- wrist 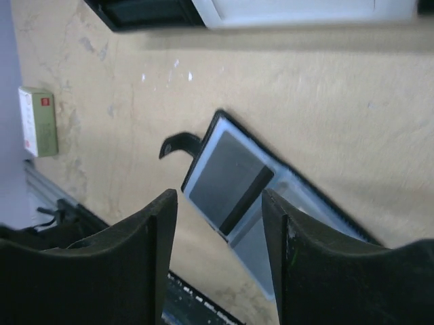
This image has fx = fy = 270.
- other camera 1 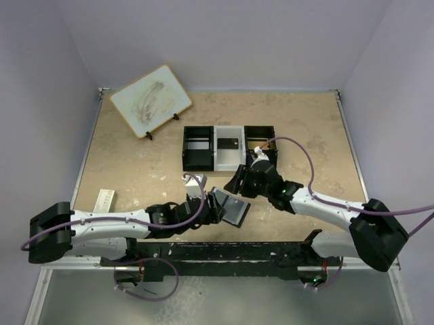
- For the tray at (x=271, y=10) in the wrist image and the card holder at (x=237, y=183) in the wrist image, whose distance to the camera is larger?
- The card holder.
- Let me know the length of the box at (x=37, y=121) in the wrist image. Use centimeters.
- About 11.7 centimeters.
